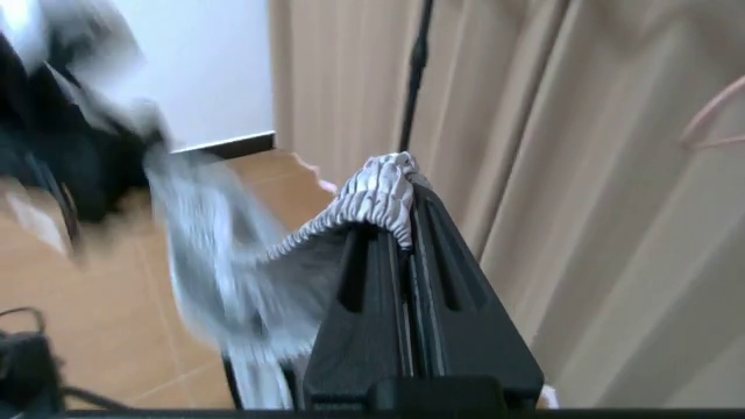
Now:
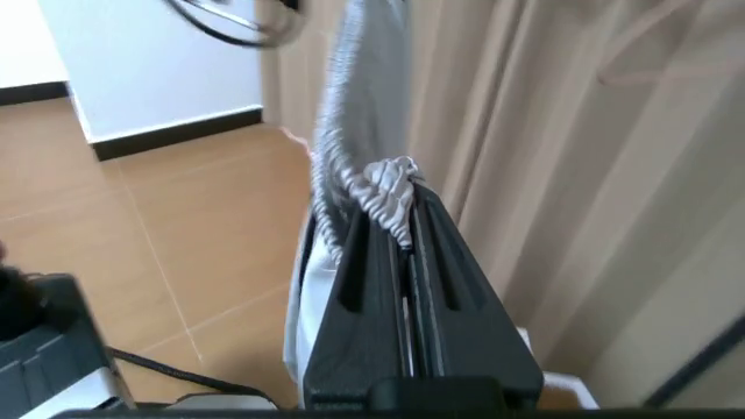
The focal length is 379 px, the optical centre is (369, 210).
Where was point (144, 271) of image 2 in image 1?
[143, 306]
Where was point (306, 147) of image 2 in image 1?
[316, 174]
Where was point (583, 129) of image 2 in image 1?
[622, 177]
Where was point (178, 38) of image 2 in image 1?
[193, 65]
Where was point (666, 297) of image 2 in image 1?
[721, 370]
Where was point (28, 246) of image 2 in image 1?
[27, 274]
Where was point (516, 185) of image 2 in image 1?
[543, 232]
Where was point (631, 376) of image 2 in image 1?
out of view
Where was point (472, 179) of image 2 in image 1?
[493, 222]
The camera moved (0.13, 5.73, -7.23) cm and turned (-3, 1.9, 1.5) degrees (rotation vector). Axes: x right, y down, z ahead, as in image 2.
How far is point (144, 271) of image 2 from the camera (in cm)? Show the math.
Same point in image 1: (143, 306)
Lens distortion: small
With the camera's turn undone = (143, 306) rotated by (3, -1.9, -1.5) degrees = (131, 293)
Disparity in y = 293 - 271 = 22 px
Pixels from centre = 293 - 210 = 83 px
Depth = (focal length · move down - pixels from centre · move ahead) / disparity = (379 · 5.73 - 83 · (-7.23)) / 22 = (2171.67 - (-600.09)) / 22 = 2771.76 / 22 = 126.0 cm
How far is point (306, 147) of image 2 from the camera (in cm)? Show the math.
Same point in image 1: (316, 174)
Lens distortion: small
With the camera's turn undone = (316, 174) rotated by (3, -1.9, -1.5) degrees = (302, 155)
Disparity in y = 155 - 147 = 8 px, too small to triangulate
Depth ≈ 168.5 cm
